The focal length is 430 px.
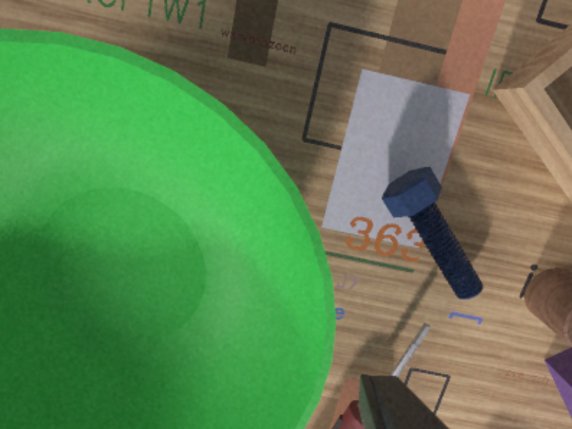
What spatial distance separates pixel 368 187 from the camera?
179mm

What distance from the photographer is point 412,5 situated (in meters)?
0.163

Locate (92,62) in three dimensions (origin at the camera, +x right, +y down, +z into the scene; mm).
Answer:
(-53, -41, 122)

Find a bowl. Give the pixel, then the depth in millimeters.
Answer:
(71, 274), 183 millimeters

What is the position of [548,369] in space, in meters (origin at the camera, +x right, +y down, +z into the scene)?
(0.123, 0.073, 0.199)

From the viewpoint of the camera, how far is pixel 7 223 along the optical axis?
0.175 m

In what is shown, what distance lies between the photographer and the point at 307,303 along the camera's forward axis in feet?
0.481

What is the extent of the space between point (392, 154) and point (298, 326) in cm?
7.8

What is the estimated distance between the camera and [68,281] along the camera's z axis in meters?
0.184

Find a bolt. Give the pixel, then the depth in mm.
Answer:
(432,228), 167 mm

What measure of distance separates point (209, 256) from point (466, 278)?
0.105 m

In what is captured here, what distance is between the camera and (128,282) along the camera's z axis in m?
0.184

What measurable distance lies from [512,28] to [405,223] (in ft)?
0.265

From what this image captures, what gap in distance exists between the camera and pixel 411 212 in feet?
0.531

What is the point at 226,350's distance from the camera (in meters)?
0.182
